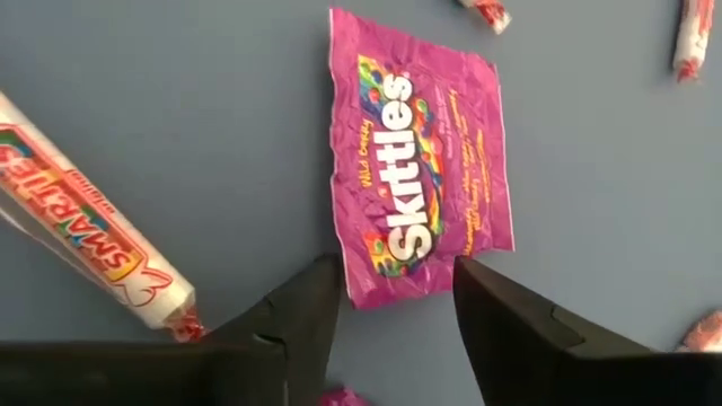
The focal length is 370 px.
Question: How deep is the magenta packet located at 420,190 relative to the fingertips, in the gripper's pointing direction?
Answer: 1.3 centimeters

Question: Horizontal and vertical move so the jaws point at the magenta packet located at 420,190?
Answer: 0.7 centimeters right, then 2.0 centimeters up

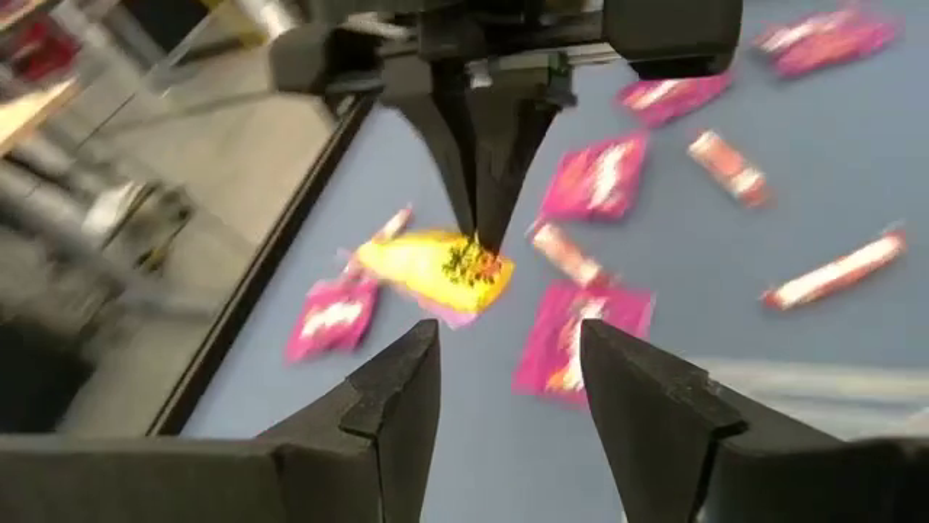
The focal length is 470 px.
Question: How deep is the yellow candy packet located at 437,262 relative to the fingertips, in the gripper's pointing direction?
(1) 4.3 centimeters
(2) 7.8 centimeters
Answer: (2) 7.8 centimeters

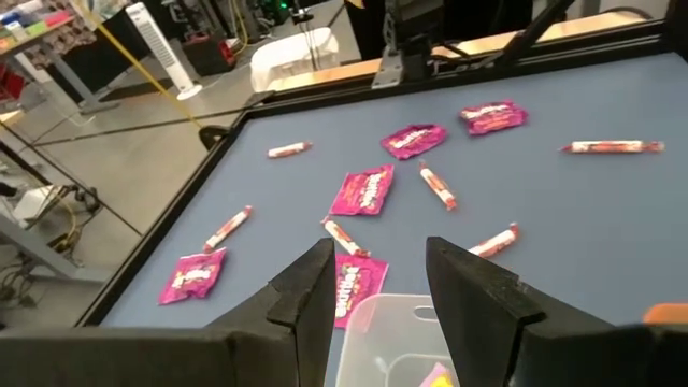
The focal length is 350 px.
Question: How deep is the magenta packet located at 416,139 relative to the fingertips, in the gripper's pointing direction?
(1) 41.3 centimeters
(2) 19.8 centimeters
Answer: (1) 41.3 centimeters

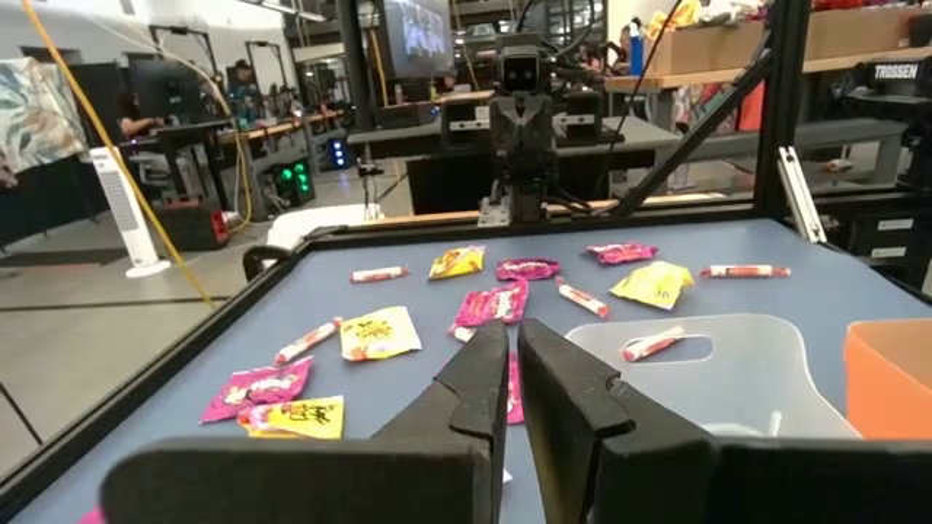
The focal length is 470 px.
Question: How deep is the magenta packet located at 259,386 relative to the fingertips, in the gripper's pointing direction?
(1) 123.8 centimeters
(2) 43.0 centimeters
(3) 25.3 centimeters
(4) 72.9 centimeters
Answer: (3) 25.3 centimeters

